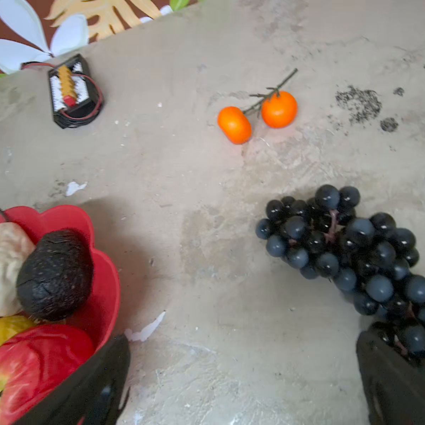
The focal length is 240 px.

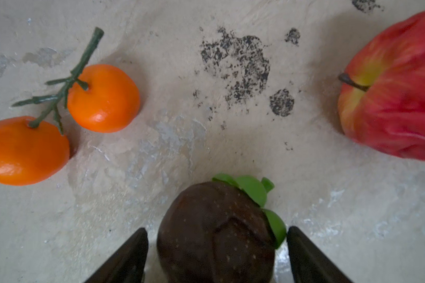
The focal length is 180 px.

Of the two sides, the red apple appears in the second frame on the right.
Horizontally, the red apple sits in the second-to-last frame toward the left.
